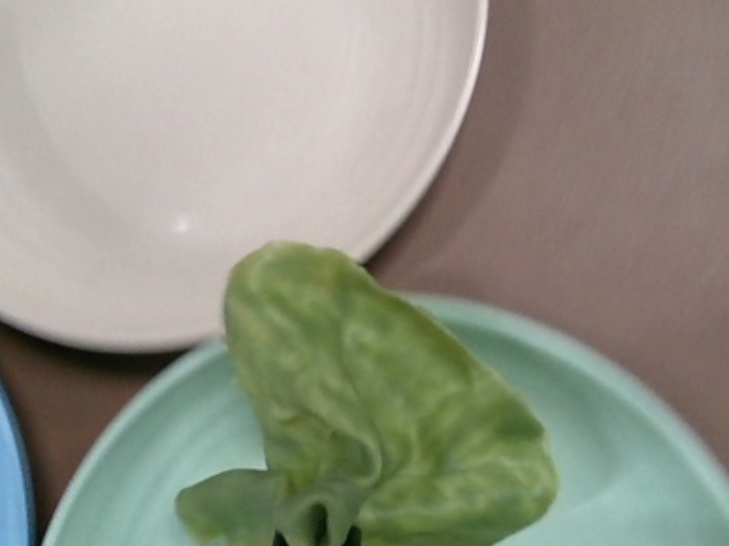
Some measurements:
the point at 87,138 distance to camera: 24.5 centimetres
camera-to-point at 426,160 distance: 21.5 centimetres
range to the point at 87,403: 23.7 centimetres
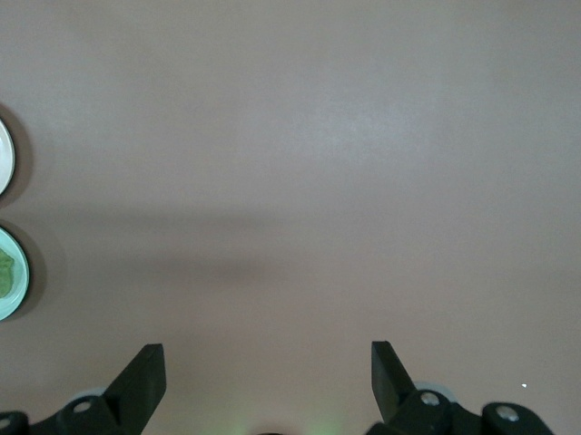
the point at 130,347 distance to camera: 65.4 centimetres
camera-to-point at 501,394 distance: 66.6 centimetres
range to the point at 407,124: 59.0 centimetres
